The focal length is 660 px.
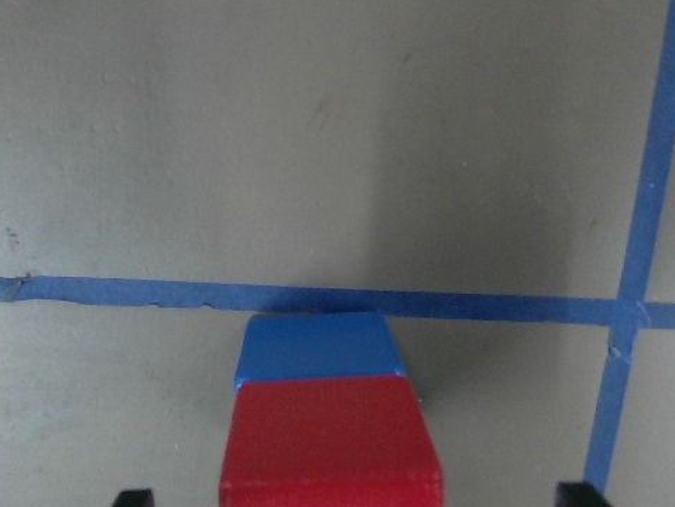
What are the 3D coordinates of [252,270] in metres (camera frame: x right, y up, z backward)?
(-0.030, -0.006, -0.227)

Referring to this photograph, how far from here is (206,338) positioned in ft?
0.76

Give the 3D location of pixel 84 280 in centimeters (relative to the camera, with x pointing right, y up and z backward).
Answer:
(-8.8, -0.9, -22.5)

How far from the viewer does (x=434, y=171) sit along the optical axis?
0.22 m

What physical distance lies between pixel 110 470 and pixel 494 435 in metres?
0.15

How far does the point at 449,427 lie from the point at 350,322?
0.199ft

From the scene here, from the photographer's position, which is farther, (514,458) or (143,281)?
(514,458)

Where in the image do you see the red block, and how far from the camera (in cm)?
(331, 492), 14.2 cm

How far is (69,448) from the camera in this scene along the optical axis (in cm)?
24.1

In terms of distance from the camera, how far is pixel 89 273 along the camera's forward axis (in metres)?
0.22

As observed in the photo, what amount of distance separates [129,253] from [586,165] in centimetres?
15.8

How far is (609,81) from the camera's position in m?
0.22

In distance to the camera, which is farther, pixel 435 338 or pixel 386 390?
pixel 435 338

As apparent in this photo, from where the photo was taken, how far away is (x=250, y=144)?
0.710 feet

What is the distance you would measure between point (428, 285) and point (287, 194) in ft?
0.19

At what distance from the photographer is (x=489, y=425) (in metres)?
0.25

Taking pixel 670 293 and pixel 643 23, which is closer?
pixel 643 23

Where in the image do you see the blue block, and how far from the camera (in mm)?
(317,346), 205 mm

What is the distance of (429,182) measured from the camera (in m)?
0.22
